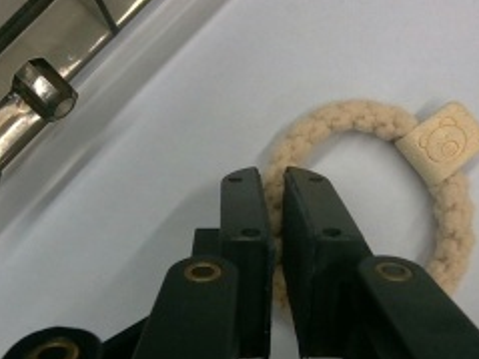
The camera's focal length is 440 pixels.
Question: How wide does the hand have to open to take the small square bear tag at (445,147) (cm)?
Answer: 1.8cm

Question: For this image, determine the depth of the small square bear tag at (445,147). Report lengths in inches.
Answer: 4.1in

